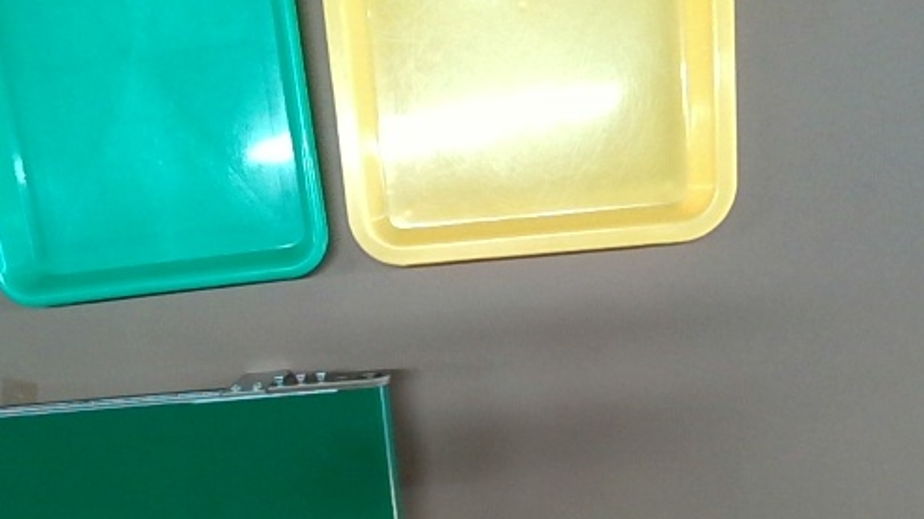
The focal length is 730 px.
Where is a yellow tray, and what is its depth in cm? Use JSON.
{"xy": [533, 49], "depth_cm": 50.0}
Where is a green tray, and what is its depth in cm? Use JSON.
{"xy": [120, 40], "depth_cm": 51.6}
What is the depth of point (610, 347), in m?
0.54
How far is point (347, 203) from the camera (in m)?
0.50
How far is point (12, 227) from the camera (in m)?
0.54
